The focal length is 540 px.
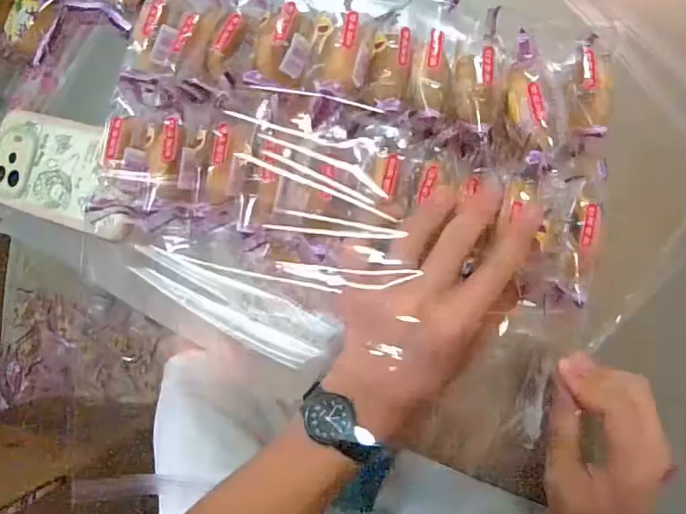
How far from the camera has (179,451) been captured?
490 millimetres

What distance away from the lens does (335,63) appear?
33.4 centimetres

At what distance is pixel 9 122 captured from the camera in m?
0.40

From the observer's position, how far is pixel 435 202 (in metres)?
0.33

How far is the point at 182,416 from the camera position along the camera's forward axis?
503mm

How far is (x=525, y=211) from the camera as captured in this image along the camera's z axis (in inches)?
12.24
